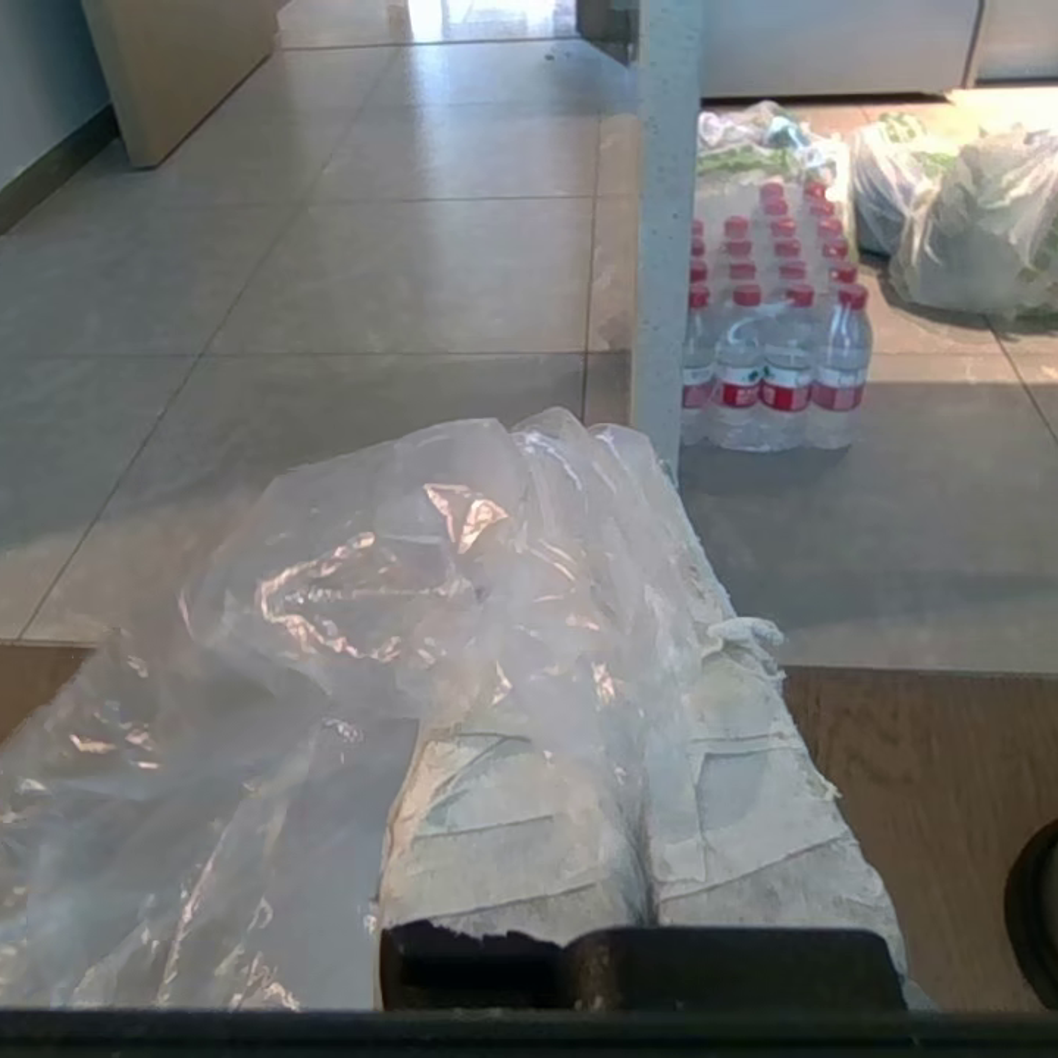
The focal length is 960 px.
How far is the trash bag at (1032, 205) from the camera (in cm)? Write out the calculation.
Real size ~ 26.6 cm
Edge pixels: (1024, 129), (1043, 311)
Size in pixels = sqrt((1043 - 1024)**2 + (311 - 129)**2) = 183 px
Distance from the camera = focal length * real size / size in pixels = 960 * 26.6 / 183 = 139.5 cm
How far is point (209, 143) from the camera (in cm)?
230.7
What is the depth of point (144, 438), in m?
1.344
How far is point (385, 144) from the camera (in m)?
2.215
